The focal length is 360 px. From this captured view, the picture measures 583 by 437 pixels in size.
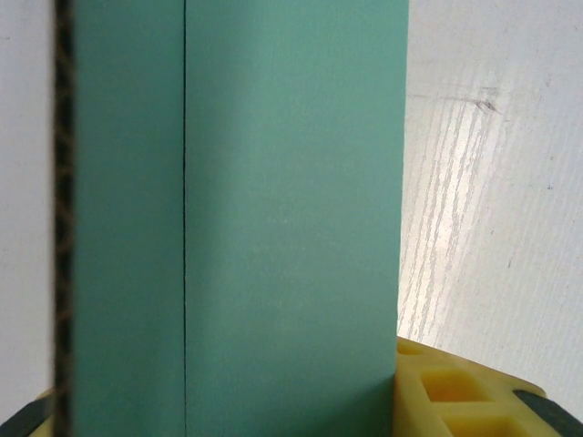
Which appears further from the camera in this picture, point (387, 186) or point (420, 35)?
point (420, 35)

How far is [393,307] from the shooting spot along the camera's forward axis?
65 millimetres

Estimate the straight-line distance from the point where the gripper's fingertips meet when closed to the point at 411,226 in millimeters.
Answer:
100

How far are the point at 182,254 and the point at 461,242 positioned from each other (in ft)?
0.499

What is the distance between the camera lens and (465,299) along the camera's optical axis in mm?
174

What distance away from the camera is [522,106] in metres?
0.166

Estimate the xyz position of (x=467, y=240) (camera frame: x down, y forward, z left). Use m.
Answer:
(0.011, 0.172, -0.087)

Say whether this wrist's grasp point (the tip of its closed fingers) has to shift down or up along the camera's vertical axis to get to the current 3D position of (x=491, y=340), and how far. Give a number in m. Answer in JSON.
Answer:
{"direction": "down", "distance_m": 0.027}

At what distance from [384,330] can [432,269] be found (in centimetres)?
11.9

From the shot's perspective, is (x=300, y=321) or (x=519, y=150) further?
(x=519, y=150)

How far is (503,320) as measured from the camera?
0.176 m

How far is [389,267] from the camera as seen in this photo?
0.211ft

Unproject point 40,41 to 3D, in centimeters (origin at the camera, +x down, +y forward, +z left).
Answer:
(-7.7, 15.4, 10.8)

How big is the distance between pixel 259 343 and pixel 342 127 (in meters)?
0.039

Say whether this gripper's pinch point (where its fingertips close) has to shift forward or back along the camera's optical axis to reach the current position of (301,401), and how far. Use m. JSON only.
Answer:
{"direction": "back", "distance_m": 0.030}

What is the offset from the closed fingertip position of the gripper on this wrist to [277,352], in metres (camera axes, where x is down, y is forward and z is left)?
(-0.011, -0.032, 0.004)

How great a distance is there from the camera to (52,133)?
0.158m

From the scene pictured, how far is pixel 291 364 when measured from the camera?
6.2cm

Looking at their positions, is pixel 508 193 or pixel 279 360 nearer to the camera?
pixel 279 360

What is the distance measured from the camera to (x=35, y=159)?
159mm

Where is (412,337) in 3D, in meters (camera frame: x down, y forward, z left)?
(0.059, 0.175, -0.061)

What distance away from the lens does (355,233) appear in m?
0.063

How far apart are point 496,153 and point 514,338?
9.3 centimetres

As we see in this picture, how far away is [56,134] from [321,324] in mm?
156

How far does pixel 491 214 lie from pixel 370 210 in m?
0.136
